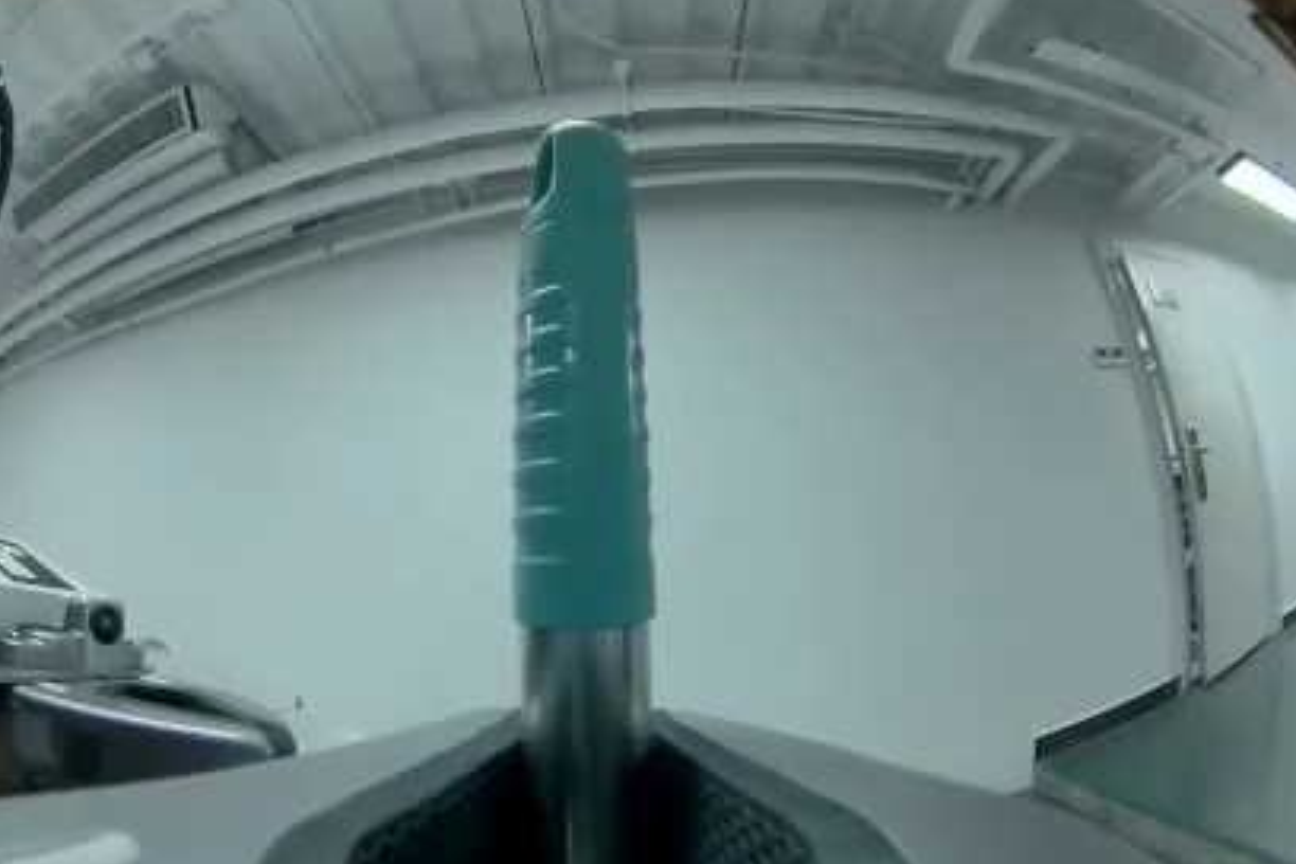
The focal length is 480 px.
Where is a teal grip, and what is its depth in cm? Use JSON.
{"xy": [579, 398], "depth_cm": 8.4}
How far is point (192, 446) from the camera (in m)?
1.640
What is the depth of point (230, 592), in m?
1.508
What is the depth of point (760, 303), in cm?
155.5
